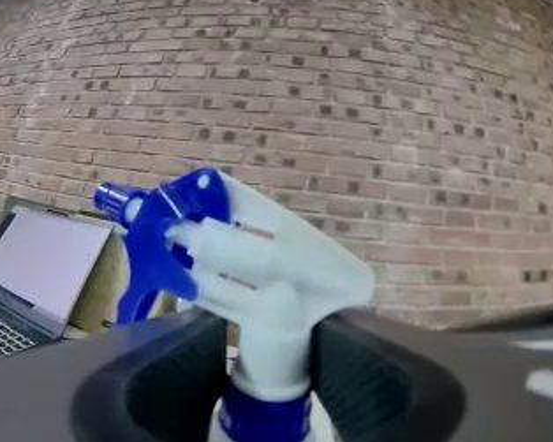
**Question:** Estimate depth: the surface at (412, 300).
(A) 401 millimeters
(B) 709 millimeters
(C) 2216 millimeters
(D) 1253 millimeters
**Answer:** (B)

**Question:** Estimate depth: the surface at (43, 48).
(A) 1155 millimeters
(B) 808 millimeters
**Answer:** (B)

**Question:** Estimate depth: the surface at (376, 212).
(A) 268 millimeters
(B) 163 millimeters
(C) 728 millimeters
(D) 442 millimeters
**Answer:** (C)

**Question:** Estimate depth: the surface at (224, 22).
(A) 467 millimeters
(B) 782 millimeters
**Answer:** (B)

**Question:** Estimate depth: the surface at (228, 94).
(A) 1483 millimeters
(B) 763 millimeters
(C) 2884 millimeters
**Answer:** (B)

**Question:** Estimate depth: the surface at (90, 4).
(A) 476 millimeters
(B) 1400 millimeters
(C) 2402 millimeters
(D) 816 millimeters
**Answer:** (D)

